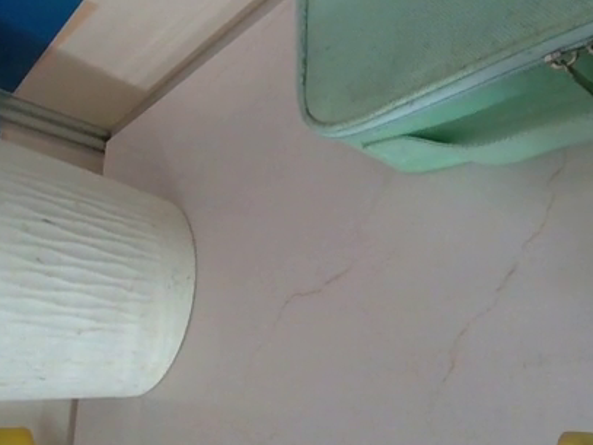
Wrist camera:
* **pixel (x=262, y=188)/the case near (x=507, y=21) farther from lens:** pixel (x=262, y=188)
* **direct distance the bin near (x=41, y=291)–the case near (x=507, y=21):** 15 inches
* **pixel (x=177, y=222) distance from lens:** 23 inches
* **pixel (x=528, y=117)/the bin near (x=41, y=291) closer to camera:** pixel (x=528, y=117)
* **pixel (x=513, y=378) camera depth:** 12 inches
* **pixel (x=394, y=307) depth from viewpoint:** 15 inches
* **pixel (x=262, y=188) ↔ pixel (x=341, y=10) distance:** 8 inches
